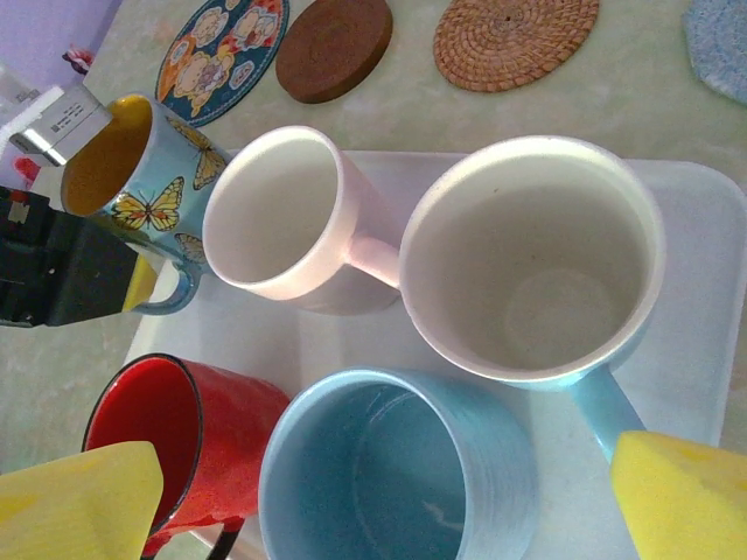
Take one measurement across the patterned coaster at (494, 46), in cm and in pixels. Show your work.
Physical size ≈ 9.9 cm
Edge pixels: (434, 46), (579, 46)
Size in pixels = 579 − 434 = 145 px
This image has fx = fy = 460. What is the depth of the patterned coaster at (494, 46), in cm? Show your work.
Distance from the camera = focal length × physical size ÷ size in pixels = 460 × 9.9 ÷ 145 = 31.4 cm
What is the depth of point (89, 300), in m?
0.24
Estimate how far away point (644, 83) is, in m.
0.25
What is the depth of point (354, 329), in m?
0.29
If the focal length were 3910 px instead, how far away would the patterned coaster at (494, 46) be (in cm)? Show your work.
Distance from the camera = focal length × physical size ÷ size in pixels = 3910 × 9.9 ÷ 145 = 267.0 cm
